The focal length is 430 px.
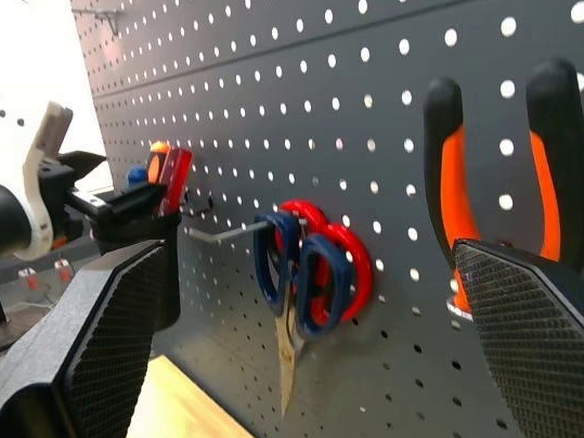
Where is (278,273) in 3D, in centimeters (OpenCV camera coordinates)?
(-0.9, 3.8, 30.0)

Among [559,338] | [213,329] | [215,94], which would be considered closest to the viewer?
[559,338]

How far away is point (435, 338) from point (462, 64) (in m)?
0.138

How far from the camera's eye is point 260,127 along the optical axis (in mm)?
296

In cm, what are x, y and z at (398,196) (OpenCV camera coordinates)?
(5.4, -1.1, 22.2)

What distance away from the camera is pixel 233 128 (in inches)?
12.70

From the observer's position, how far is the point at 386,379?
10.62 inches

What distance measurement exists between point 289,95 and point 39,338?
0.226m

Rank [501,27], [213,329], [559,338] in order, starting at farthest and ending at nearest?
[213,329]
[501,27]
[559,338]

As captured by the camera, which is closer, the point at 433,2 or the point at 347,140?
the point at 433,2

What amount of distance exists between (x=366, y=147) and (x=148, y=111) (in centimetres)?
29.7

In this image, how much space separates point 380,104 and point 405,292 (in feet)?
0.332

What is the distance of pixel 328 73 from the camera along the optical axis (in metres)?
0.235

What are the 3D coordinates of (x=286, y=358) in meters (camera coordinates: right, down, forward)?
(-0.005, 0.114, 0.350)

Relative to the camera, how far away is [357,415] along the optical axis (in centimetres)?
30.4

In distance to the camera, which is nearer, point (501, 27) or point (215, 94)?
point (501, 27)

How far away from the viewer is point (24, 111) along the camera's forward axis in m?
0.264

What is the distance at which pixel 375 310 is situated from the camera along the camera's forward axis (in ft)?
0.848

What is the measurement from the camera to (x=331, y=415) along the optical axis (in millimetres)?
331

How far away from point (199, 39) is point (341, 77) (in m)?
0.152

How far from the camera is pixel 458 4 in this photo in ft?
0.575

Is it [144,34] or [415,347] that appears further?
[144,34]

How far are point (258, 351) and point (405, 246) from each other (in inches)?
9.01
